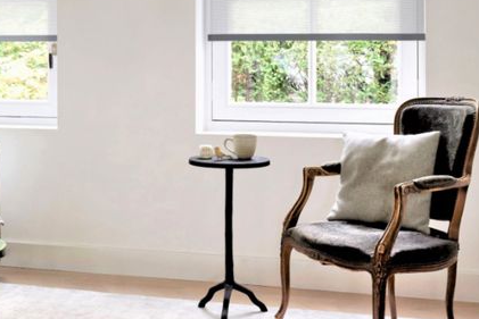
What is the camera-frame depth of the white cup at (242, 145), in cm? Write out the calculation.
Edges: (224, 146), (257, 146)
True span parallel to the image plane ≈ 15.3 cm
Span in the image = 257 − 224 = 33 px
Focal length ≈ 950 px
Distance = focal length × true span / span in the image = 950 × 15.3 / 33 = 440.5 cm
